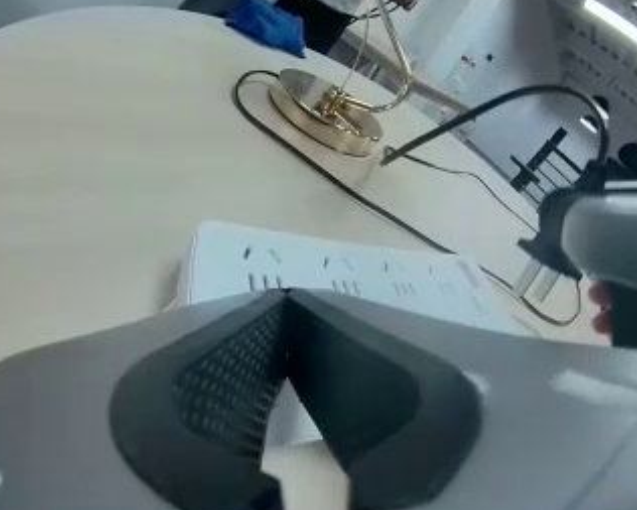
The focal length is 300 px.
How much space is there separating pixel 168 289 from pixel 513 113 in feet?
15.137

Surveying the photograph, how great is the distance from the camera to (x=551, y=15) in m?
2.463

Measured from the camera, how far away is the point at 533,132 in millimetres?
3484

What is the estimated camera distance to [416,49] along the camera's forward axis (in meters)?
2.091

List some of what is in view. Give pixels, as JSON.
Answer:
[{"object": "strip", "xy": [337, 271]}]

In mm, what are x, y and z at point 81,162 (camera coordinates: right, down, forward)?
(-130, -42, 134)

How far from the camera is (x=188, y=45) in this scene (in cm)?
28.0

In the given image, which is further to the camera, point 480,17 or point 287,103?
point 480,17

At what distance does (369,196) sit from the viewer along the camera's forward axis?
0.932ft

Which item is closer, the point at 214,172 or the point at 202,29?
the point at 214,172

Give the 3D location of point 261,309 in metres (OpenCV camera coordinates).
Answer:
(-0.019, 0.018, 0.104)

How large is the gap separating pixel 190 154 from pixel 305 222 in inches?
3.66

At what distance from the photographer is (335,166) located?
285mm

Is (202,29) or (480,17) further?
(480,17)

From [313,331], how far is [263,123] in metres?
0.214

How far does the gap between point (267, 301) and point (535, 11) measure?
4.300m

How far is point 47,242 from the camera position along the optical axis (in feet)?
0.349

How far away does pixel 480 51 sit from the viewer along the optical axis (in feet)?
8.301
